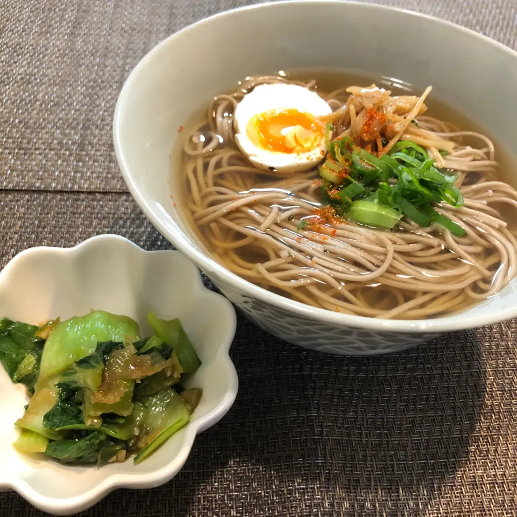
please estimate depth for the soft-boiled egg half
Answer in centimeters. Number only.
30.3
Say the depth of the chopped green onion at pixel [374, 214]. Answer in centimeters. Number only.
26.7
depth of the white egg white
Answer in centimeters. Number only.
30.9
What depth would a depth sensor at the camera report for the spot at [506, 190] in centimeters? Number only.
28.9
